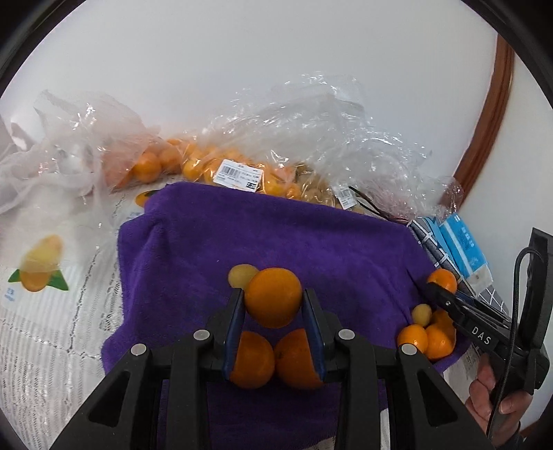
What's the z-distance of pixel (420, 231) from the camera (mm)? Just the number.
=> 271
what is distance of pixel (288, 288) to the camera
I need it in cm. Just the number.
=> 11.4
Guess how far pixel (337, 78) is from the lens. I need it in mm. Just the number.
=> 279
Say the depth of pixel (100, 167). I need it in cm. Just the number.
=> 10.6
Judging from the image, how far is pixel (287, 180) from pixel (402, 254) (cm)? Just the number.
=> 19.6
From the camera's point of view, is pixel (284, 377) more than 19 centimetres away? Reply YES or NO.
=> NO
